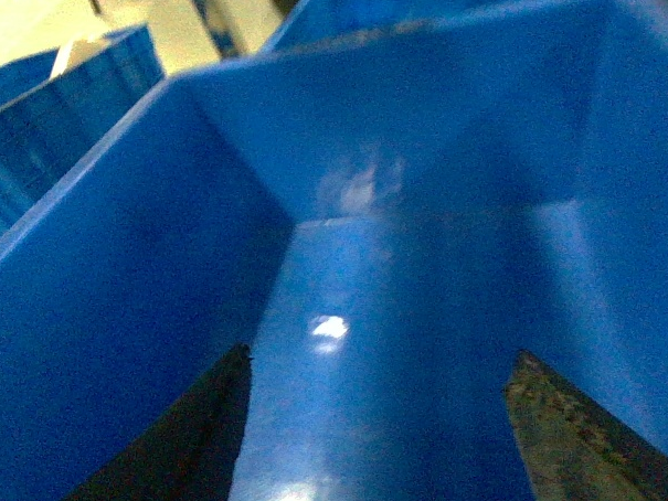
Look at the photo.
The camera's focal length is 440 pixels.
Question: I want to know how far the spot at column 359, row 267 is from the camera.
Answer: 399 millimeters.

Question: Which of the spot at column 102, row 110 and the spot at column 435, row 235 is at the front, depth-wise?
Answer: The spot at column 435, row 235.

Question: Give me the range from the camera to the spot at column 386, row 225.
Answer: 427 millimeters.

